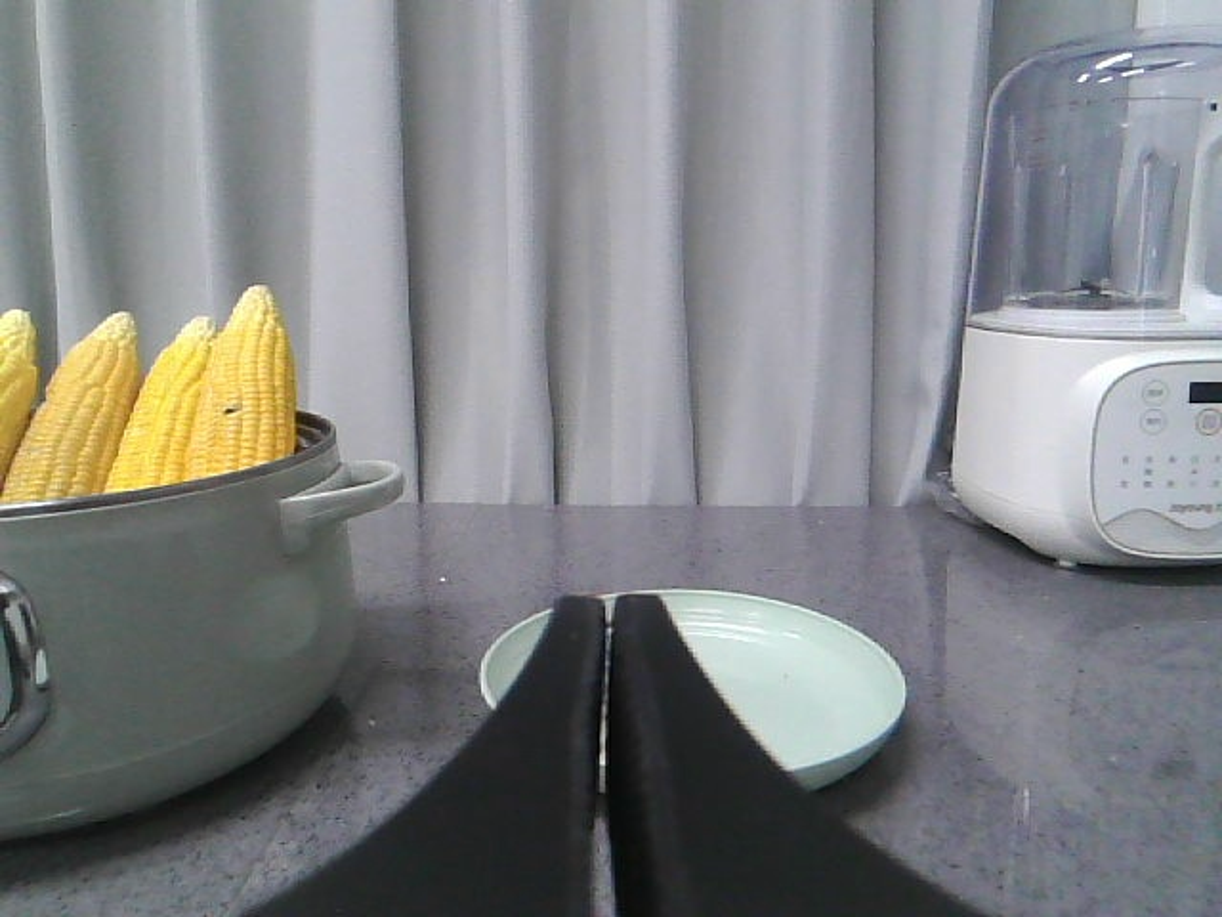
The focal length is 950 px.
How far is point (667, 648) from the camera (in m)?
0.101
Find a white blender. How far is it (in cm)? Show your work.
Location: (1089, 421)
Opposite edges: (1086, 42), (1086, 562)
Span in pixels = 562 - 42 = 520 px
Actual span: about 36.2 cm
Distance = focal length * actual span / span in pixels = 950 * 36.2 / 520 = 66.1 cm
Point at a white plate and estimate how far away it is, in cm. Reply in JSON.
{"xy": [808, 682], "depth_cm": 46.1}
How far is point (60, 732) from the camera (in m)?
0.334
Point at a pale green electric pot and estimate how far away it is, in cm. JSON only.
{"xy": [180, 619], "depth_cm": 35.8}
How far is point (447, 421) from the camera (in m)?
0.858
